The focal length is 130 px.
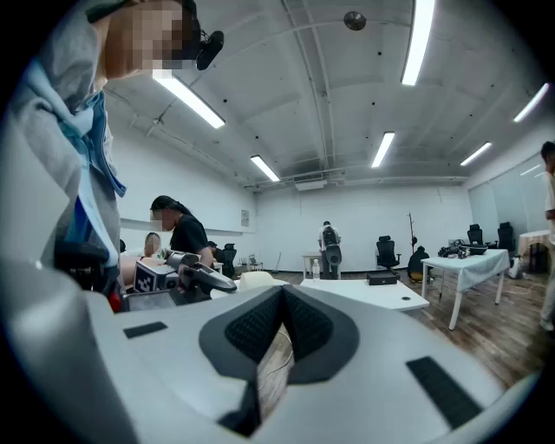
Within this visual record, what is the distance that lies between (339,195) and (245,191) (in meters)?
3.040

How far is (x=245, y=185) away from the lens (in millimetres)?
4049

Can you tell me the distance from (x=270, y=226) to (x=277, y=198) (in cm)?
103.3

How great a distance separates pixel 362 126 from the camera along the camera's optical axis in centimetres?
225.0

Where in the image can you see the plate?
(258, 280)

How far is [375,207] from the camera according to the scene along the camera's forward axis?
3.459 metres

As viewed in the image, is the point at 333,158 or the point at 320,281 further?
the point at 333,158

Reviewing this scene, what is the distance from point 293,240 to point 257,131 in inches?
125.39

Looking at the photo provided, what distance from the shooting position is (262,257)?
449.4cm

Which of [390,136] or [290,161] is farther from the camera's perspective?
[290,161]

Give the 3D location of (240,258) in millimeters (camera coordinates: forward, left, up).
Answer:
(3900, 1311, -1181)

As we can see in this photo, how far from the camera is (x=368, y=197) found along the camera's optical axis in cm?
356.5

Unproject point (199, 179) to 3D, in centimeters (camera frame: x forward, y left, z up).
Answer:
(264.6, 192.1, 94.3)

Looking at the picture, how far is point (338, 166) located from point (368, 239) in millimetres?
2420

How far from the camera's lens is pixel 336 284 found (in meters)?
1.012

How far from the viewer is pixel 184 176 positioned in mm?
2306

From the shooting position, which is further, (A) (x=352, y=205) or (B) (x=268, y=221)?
(B) (x=268, y=221)

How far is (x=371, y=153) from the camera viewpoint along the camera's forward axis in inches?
121.99
